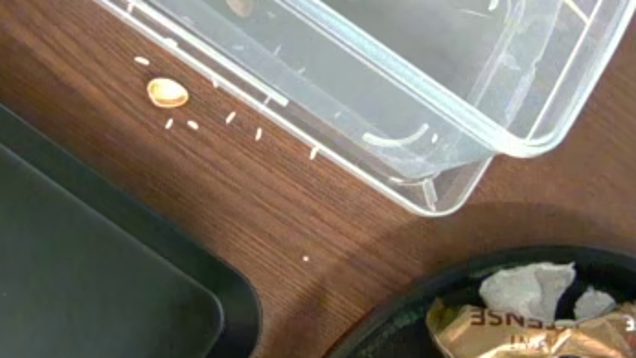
If I'm looking through this camera, how far away is the spot at <491, 61>?
36.6 cm
Tell me the distance from the viewpoint to the spot at <350, 151>.
32.3 cm
What's the camera depth reading for the spot at <250, 63>?
31.1 cm
Taking depth into account, what's the distance between the spot at <462, 283> and the spot at <250, 63>?
15.7 cm
What distance is the spot at <37, 81> from the camera at?
28.4 cm
Can you tell how far the spot at <423, 357> is from the camera?
30.9 cm
